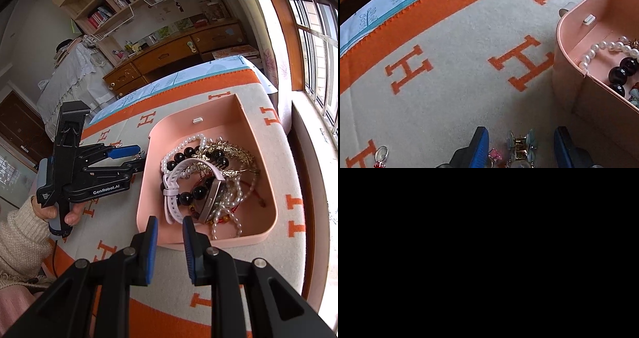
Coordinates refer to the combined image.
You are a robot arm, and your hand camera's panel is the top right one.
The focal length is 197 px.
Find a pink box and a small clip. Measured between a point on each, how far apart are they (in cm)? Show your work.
Pink box: pixel (596, 97), depth ≈ 10.1 cm
Small clip: pixel (521, 143), depth ≈ 12.5 cm
Difference in the image plane ≈ 5.1 cm
Depth difference = 12.5 - 10.1 = 2.4 cm
Straight-line distance = √(difference in the image plane² + depth difference²) = √(5.1² + 2.4²) = 5.6 cm
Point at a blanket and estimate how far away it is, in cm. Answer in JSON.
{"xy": [443, 109], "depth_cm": 14.5}
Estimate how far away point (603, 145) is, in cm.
12.1
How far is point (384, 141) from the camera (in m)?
0.133
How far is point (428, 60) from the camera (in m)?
0.174
